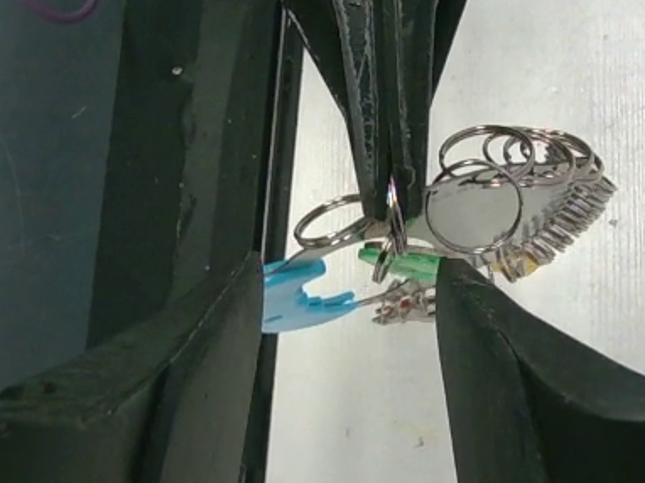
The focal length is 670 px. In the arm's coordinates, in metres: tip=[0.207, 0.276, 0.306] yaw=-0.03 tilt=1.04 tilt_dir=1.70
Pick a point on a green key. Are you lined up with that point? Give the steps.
Green key: pixel (412, 269)
Spot straight below the gripper: (474, 282)
Offset right in the picture ~ 0.012 m, after correcting for the viewing angle (in raw pixels, the point is left of the landing spot)
Offset up in the picture ~ 0.001 m
Picture right, in the arm's axes = (cos(yaw), sin(yaw)) = (cos(-0.03), sin(-0.03)) = (1.000, -0.030)
Picture up, in the arm's axes = (-sin(yaw), cos(yaw)) = (0.030, 1.000)
Move = offset right * picture right + offset up * picture up = 0.012 * (1.000, -0.030) + 0.001 * (0.030, 1.000) = (0.012, 0.001) m
Target = tip + move = (0.207, 0.276) + (0.012, 0.001) = (0.219, 0.277) m
Distance to move = sqrt(0.012**2 + 0.001**2) = 0.012 m
Lined up (within 0.02 m)? 0.012 < 0.02, so yes
